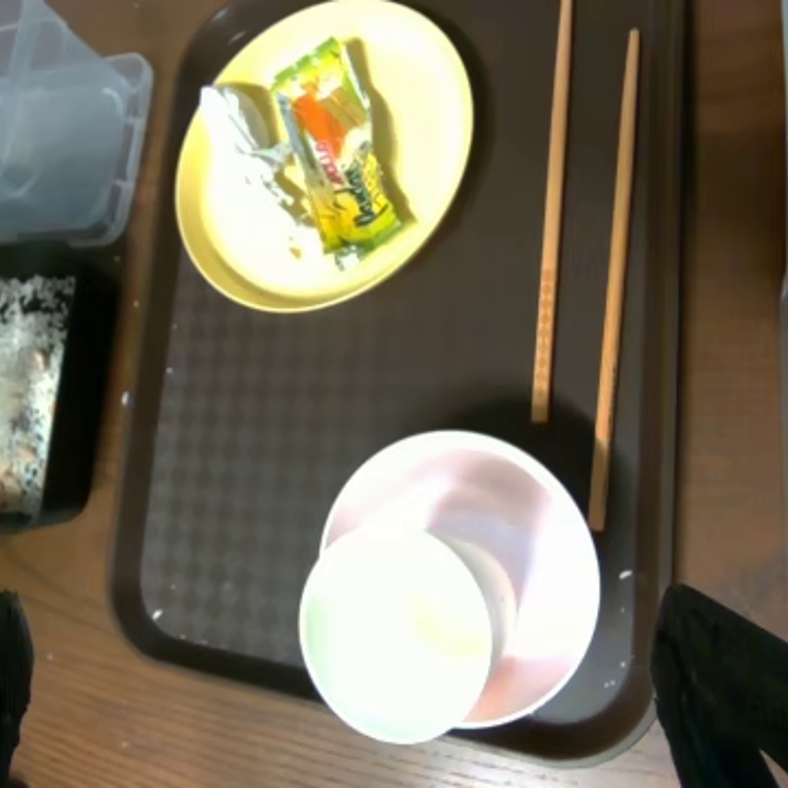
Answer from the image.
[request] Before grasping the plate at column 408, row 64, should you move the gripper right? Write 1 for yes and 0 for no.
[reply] 1
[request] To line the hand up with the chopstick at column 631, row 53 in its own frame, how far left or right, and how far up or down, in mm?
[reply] right by 143, up by 78
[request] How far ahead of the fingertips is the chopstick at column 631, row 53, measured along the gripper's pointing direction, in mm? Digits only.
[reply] 302
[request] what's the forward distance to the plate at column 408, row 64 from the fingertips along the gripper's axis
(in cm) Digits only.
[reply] 35.3
